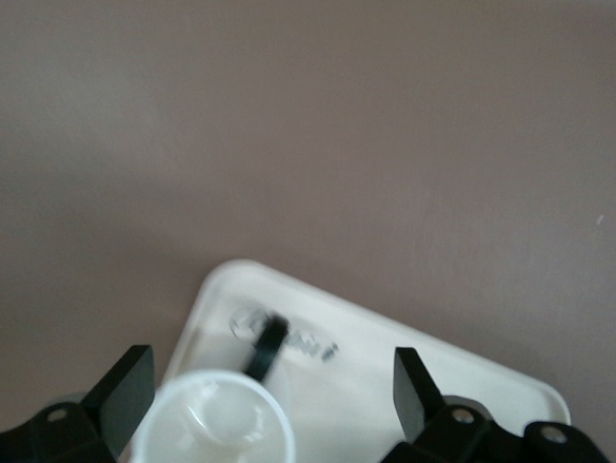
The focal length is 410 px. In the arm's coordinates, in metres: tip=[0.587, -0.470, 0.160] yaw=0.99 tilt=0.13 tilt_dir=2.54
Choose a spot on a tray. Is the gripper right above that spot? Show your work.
Tray: pixel (376, 368)
Going straight down, the gripper lands at: (286, 301)
Error right in the image: about 0.070 m
Error up in the image: about -0.053 m
Image right, in the arm's axes = (cos(yaw), sin(yaw)) = (cos(0.99), sin(0.99)) = (0.549, 0.836)
Image up, in the arm's axes = (-sin(yaw), cos(yaw)) = (-0.836, 0.549)
Move = error right * image right + error up * image up = 0.070 * (0.549, 0.836) + (-0.053) * (-0.836, 0.549) = (0.083, 0.029) m
Goal = tip + move = (0.587, -0.470) + (0.083, 0.029) = (0.670, -0.441) m
Length of the move = sqrt(0.083^2 + 0.029^2) = 0.088 m
Lined up (within 0.02 m)? 0.088 >= 0.02, so no
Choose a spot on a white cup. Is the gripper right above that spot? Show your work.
White cup: pixel (213, 425)
Going straight down, the gripper lands at: (286, 301)
Error right in the image: about -0.060 m
Error up in the image: about -0.097 m
Image right, in the arm's axes = (cos(yaw), sin(yaw)) = (cos(0.99), sin(0.99)) = (0.549, 0.836)
Image up, in the arm's axes = (-sin(yaw), cos(yaw)) = (-0.836, 0.549)
Move = error right * image right + error up * image up = -0.060 * (0.549, 0.836) + (-0.097) * (-0.836, 0.549) = (0.048, -0.103) m
Goal = tip + move = (0.587, -0.470) + (0.048, -0.103) = (0.635, -0.573) m
Length of the move = sqrt(0.048^2 + (-0.103)^2) = 0.114 m
Lined up (within 0.02 m)? 0.114 >= 0.02, so no
